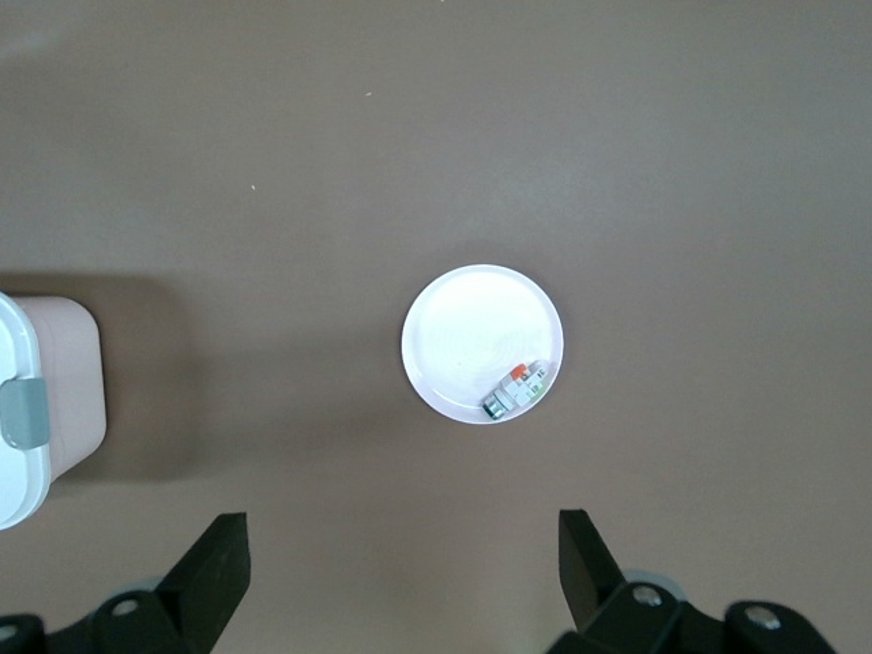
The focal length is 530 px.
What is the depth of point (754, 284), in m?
0.601
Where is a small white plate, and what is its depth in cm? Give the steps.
Pixel: (483, 320)
Endpoints: (402, 344), (563, 344)
Apparent size = 563 - 402 = 161 px
True size ≈ 18.5 cm
Distance from the camera = focal length · true size / apparent size = 530 · 18.5 / 161 = 60.9 cm
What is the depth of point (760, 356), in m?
0.612
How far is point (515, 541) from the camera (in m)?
0.649
